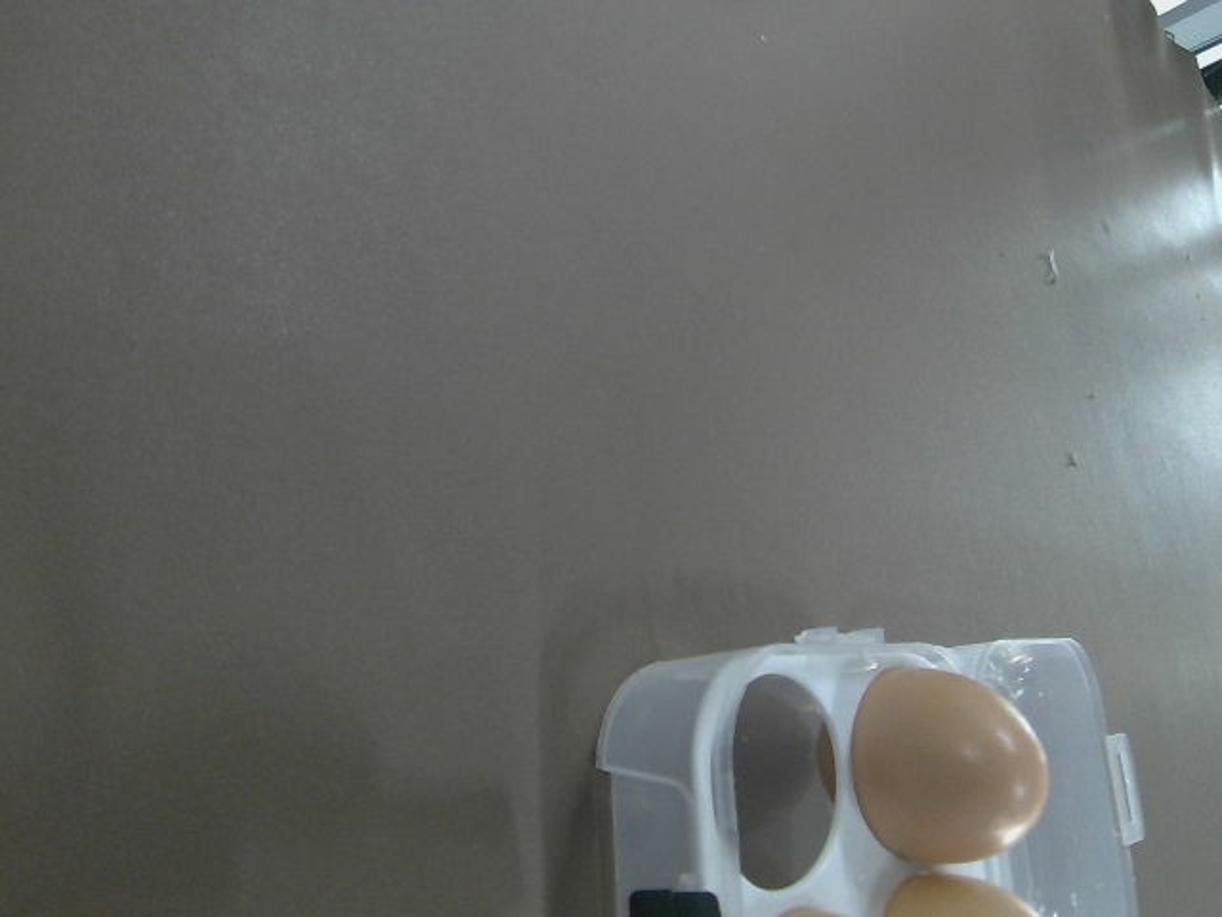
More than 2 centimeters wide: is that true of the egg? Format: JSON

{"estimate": true}

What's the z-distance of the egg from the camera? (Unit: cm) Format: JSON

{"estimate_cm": 18.5}

